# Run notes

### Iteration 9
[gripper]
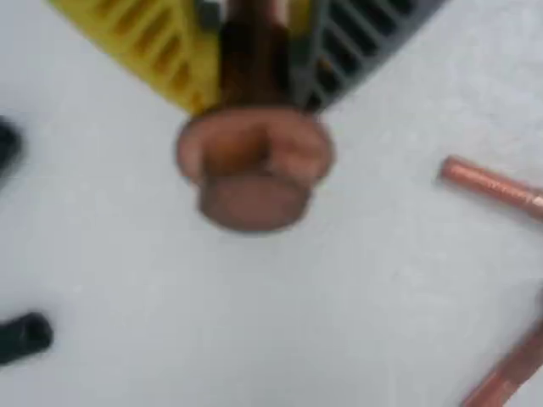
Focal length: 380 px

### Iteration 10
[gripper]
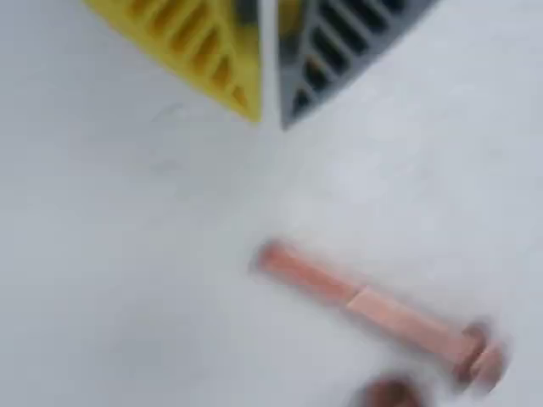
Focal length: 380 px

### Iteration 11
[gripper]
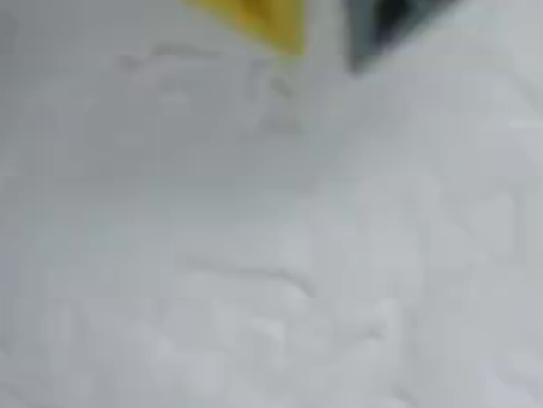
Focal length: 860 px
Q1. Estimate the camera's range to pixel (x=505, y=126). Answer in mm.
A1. 142 millimetres.

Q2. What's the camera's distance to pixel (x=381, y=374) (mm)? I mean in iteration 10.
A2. 182 millimetres.

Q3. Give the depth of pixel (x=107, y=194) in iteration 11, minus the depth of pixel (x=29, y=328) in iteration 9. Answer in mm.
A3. -82 millimetres.

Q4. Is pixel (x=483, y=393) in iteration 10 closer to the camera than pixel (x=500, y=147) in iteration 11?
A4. No.

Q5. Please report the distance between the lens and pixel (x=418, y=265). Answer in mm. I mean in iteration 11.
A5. 140 millimetres.

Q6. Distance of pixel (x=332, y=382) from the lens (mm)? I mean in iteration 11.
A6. 139 millimetres.

